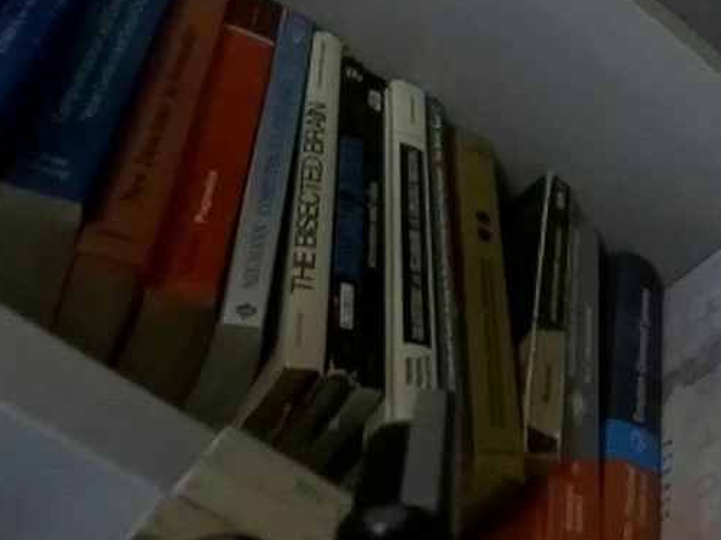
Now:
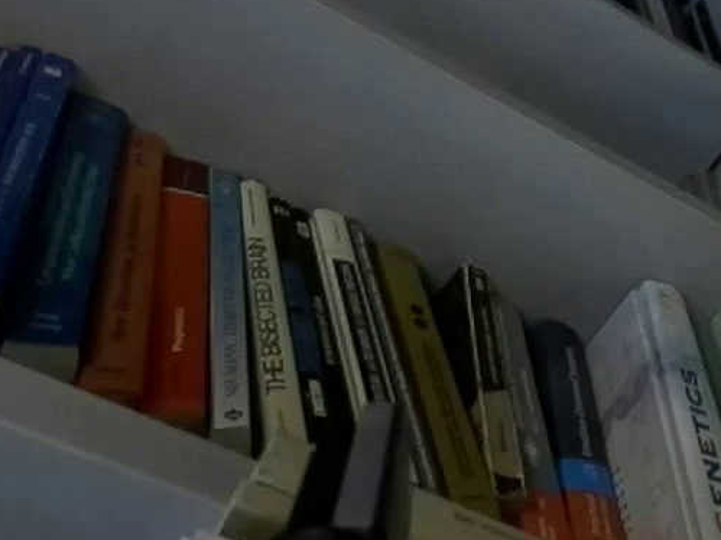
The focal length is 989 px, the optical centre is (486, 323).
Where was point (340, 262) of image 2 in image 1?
[408, 147]
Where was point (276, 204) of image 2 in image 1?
[350, 65]
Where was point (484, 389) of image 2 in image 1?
[539, 325]
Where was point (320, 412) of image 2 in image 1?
[346, 323]
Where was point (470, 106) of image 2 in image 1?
out of view
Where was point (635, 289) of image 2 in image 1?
out of view
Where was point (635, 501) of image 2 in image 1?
[680, 486]
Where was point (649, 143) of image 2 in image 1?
out of view
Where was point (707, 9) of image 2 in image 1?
out of view
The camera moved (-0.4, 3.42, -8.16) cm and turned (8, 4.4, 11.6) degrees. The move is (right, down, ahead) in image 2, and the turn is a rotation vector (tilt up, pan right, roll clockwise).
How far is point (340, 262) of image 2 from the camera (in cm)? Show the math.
Match in image 1: (408, 147)
Lens distortion: small
With the camera's turn undone = (408, 147) rotated by (-8, -4.4, -11.6) degrees = (313, 312)
Shift in y = 312 − 262 = 50 px
Pixels from centre = 312 − 323 = -11 px
Depth = (focal length × move down − pixels from centre × move ahead) / shift = (989 × 3.42 − (-11) × (-8.16)) / 50 = (3382.38 − 89.76) / 50 = 3292.62 / 50 = 65.9 cm
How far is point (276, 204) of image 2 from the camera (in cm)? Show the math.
Match in image 1: (350, 65)
Lens distortion: small
With the camera's turn undone = (350, 65) rotated by (-8, -4.4, -11.6) degrees = (241, 244)
Shift in y = 244 − 204 = 40 px
Pixels from centre = 244 − 323 = -79 px
Depth = (focal length × move down − pixels from centre × move ahead) / shift = (989 × 3.42 − (-79) × (-8.16)) / 40 = (3382.38 − 644.64) / 40 = 2737.74 / 40 = 68.4 cm
